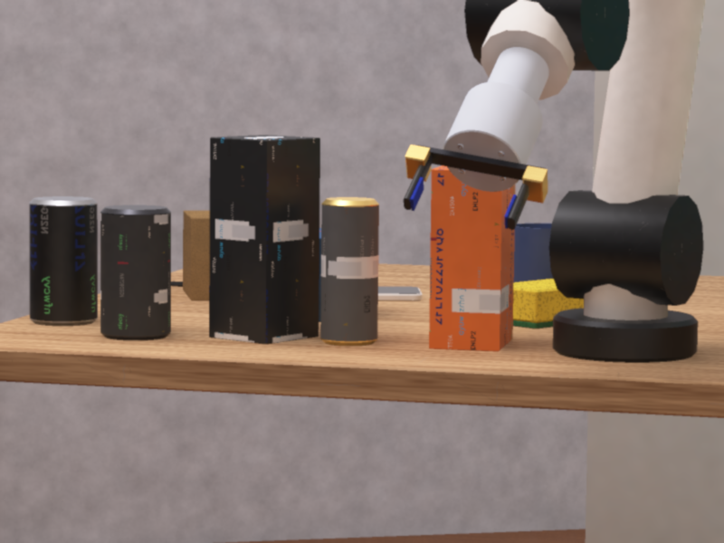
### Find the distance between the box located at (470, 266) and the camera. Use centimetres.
217 cm

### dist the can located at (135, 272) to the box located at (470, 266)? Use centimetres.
31 cm

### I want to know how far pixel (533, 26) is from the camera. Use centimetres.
197 cm

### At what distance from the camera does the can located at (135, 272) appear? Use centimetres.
221 cm

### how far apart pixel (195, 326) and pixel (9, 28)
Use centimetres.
266 cm

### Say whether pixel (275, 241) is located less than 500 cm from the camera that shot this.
yes

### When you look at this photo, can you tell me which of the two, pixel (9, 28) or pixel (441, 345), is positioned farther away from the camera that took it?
pixel (9, 28)

